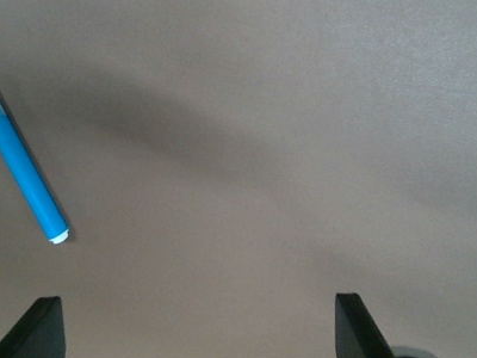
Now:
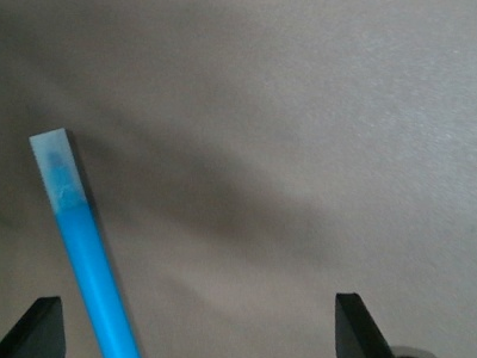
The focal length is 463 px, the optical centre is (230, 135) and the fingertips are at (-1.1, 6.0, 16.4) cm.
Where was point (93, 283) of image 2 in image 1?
[17, 166]
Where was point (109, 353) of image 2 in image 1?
[36, 209]
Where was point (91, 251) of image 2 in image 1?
[13, 145]
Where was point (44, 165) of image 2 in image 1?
out of view
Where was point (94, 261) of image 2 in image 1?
[15, 151]
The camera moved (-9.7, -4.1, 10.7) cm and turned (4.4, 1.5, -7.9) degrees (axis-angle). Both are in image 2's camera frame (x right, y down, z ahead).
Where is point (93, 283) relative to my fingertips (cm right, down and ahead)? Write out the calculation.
Same point in image 1: (17, 166)
Lens distortion: small
Corrected for the turn = (17, 166) rotated by (-4.4, -1.5, 7.9) degrees = (-4, 171)
Shift in y = 171 − 283 = -112 px
Pixels from centre = 171 − 135 = 36 px
Depth = (focal length × move down − pixels from centre × move ahead) ÷ shift = (463 × (-4.1) − 36 × 10.7) ÷ (-112) = (-1898.3 − 385.2) ÷ (-112) = -2283.5 ÷ (-112) = 20.4 cm
Right of the camera = (x − centre x) × depth ÷ focal length = (93 − 230) × 20.4 ÷ 463 = -6.0 cm
Down from the camera = (y − centre y) × depth ÷ focal length = (283 − 135) × 20.4 ÷ 463 = 6.5 cm
Offset = (right, down, depth) − fingertips = (-6.0, 6.5, 20.4) − (-1.1, 6.0, 16.4) = (-4.9, 0.5, 4.0) cm
Is that point where the fingertips would close? no
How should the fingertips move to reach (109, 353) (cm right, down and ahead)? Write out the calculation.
Same point in image 1: (36, 209)
Lens distortion: small
Corrected for the turn = (36, 209) rotated by (-4.4, -1.5, 7.9) degrees = (8, 218)
Shift in y = 218 − 353 = -135 px
Pixels from centre = 218 − 135 = 83 px
Depth = (focal length × move down − pixels from centre × move ahead) ÷ shift = (463 × (-4.1) − 83 × 10.7) ÷ (-135) = (-1898.3 − 888.1) ÷ (-135) = -2786.4 ÷ (-135) = 20.6 cm
Right of the camera = (x − centre x) × depth ÷ focal length = (109 − 230) × 20.6 ÷ 463 = -5.4 cm
Down from the camera = (y − centre y) × depth ÷ focal length = (353 − 135) × 20.6 ÷ 463 = 9.7 cm
Offset = (right, down, depth) − fingertips = (-5.4, 9.7, 20.6) − (-1.1, 6.0, 16.4) = (-4.3, 3.7, 4.2) cm
Is that point where the fingertips would close? no
